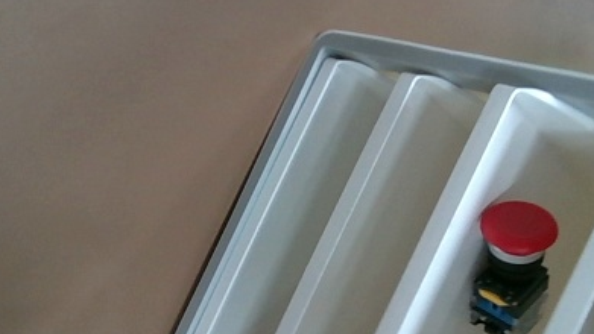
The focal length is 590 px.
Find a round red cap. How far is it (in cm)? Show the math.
Pixel: (520, 228)
Endpoints: (480, 228), (556, 228)
Size in pixels = 556 - 480 = 76 px
True size ~ 3.8 cm
Depth = focal length * true size / size in pixels = 590 * 3.8 / 76 = 29.5 cm
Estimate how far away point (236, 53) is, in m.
0.356
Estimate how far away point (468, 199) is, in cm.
28.6
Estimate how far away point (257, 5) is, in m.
0.354
